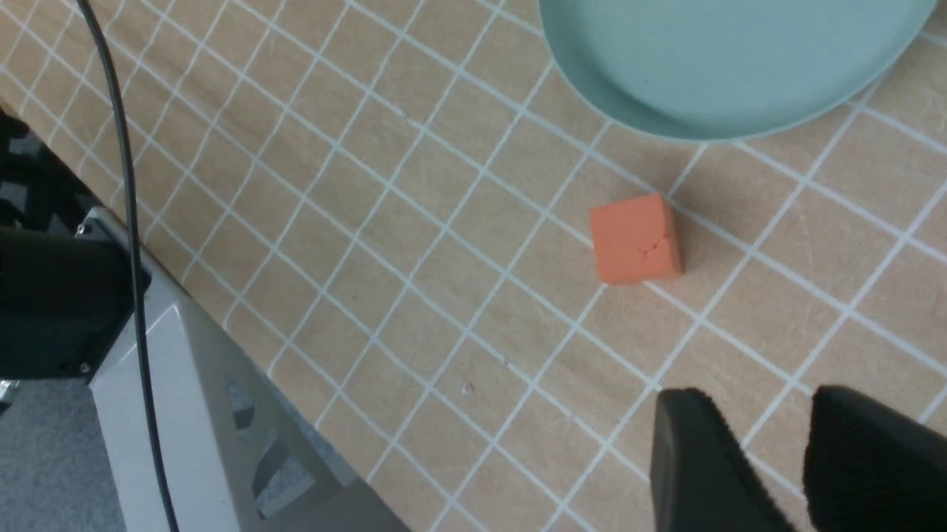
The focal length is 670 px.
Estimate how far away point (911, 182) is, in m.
0.293
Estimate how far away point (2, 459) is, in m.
1.495
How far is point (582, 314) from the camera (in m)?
0.348
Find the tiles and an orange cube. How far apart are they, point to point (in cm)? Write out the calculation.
Tiles: at (762, 402), depth ≈ 31.0 cm
Orange cube: at (636, 238), depth ≈ 30.6 cm
Offset across the image ≈ 9.5 cm
Depth offset = 31.0 - 30.6 = 0.4 cm
Straight-line distance = √(offset across the image² + depth offset²) = √(9.5² + 0.4²) = 9.5 cm
